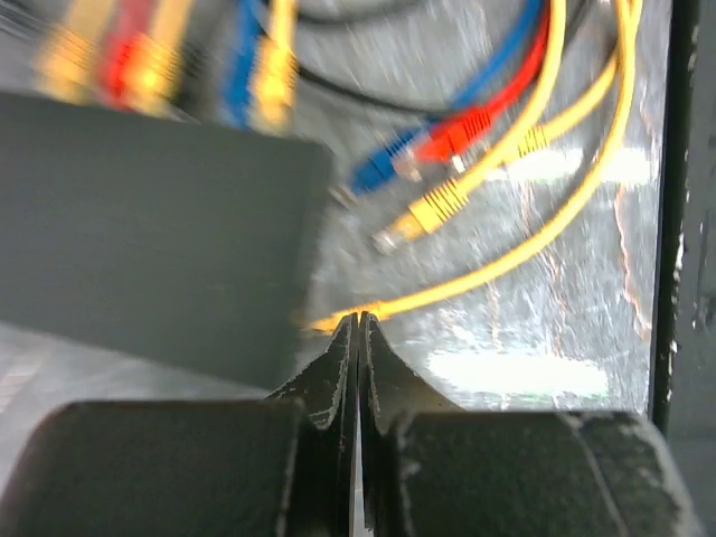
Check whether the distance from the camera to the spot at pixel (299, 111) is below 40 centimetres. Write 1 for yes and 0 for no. 1
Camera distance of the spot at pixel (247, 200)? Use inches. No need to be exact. 7 inches.
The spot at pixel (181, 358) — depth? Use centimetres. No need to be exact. 18 centimetres.
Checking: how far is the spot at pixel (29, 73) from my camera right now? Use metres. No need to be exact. 0.21 metres.
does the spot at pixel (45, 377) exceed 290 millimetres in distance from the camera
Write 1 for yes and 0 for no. 0
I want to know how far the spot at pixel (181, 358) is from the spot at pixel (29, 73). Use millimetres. 164 millimetres.
